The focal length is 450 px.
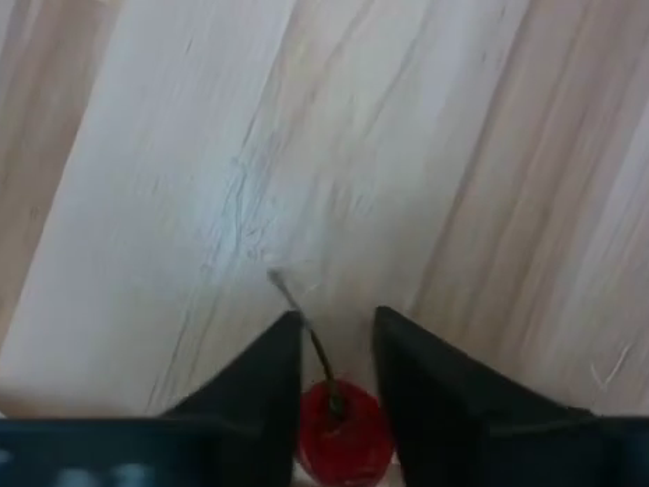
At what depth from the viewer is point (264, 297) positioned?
0.113 meters

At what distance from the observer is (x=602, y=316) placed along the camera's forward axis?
0.358 ft

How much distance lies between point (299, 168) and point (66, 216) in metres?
0.064

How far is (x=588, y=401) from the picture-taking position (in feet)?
0.358

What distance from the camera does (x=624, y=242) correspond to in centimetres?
10.9

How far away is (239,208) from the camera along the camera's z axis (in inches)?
4.46

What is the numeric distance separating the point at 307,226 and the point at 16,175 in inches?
3.18

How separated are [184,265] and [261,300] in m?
0.022

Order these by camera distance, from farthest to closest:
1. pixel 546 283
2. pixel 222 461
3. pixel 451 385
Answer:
pixel 546 283
pixel 451 385
pixel 222 461

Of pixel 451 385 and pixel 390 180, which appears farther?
pixel 390 180

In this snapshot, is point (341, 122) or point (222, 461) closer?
point (222, 461)

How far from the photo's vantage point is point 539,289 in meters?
0.110

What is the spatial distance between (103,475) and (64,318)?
0.313 ft

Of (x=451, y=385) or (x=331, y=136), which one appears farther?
(x=331, y=136)

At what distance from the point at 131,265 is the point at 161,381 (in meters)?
0.031

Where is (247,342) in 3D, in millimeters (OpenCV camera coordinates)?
(-20, 25, 113)

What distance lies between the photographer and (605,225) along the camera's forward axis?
0.109m

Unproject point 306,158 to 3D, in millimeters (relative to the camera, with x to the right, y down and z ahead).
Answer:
(-5, -21, 113)

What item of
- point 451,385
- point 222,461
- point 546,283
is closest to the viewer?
point 222,461

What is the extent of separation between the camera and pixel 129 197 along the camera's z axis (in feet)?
0.377

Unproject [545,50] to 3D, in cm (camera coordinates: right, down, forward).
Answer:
(5.2, -4.5, 11.0)

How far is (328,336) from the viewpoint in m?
0.112

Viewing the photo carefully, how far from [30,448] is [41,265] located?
0.098 meters
